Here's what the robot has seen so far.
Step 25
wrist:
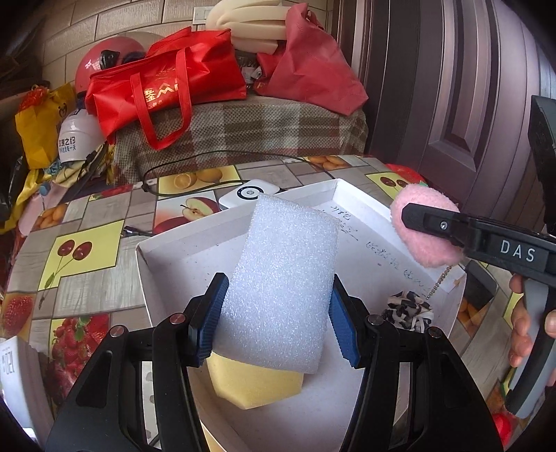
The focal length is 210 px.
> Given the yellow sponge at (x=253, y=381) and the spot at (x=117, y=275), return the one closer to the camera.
the yellow sponge at (x=253, y=381)
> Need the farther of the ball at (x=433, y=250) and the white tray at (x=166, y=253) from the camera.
the white tray
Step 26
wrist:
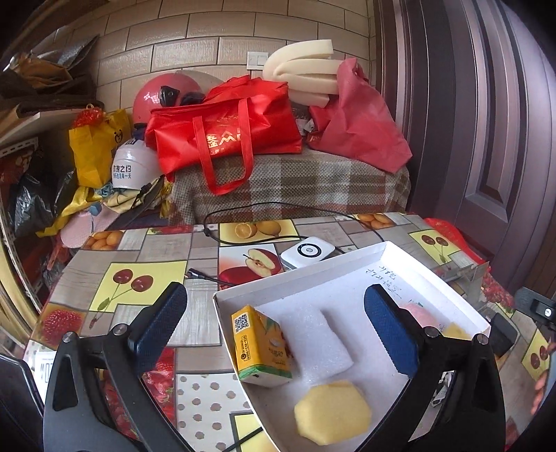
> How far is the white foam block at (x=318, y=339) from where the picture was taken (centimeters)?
19.6 centimeters
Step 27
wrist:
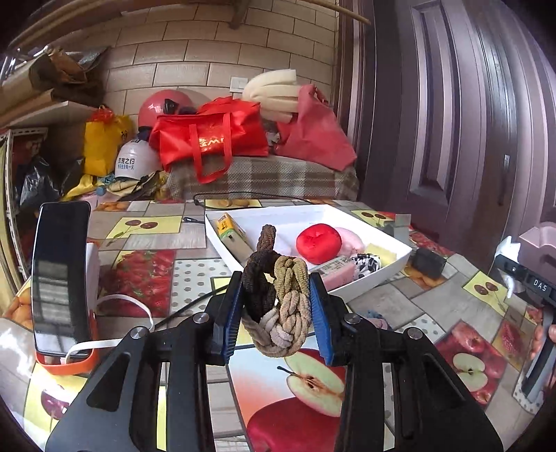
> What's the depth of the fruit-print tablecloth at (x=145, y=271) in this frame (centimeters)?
25.5 centimeters
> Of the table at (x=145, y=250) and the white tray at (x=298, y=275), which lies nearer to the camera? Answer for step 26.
the white tray
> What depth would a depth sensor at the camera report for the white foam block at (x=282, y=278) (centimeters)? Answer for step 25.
9.7 centimeters
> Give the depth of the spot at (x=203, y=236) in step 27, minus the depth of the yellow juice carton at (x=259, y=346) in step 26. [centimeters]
22.5 centimeters
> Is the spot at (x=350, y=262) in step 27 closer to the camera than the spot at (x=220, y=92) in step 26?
yep
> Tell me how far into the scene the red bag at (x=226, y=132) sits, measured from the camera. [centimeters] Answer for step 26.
45.1 centimeters
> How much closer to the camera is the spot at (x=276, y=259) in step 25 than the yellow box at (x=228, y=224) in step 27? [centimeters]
19.5 centimeters
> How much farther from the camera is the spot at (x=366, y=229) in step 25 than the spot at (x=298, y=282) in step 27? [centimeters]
18.3 centimeters
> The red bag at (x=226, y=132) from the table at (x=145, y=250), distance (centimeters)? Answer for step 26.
31.0 centimeters
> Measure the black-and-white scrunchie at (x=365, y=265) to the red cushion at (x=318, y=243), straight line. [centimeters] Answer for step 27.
7.4 centimeters
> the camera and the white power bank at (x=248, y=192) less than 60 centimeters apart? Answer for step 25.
yep
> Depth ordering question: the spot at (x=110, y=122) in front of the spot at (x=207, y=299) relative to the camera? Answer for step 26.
nope
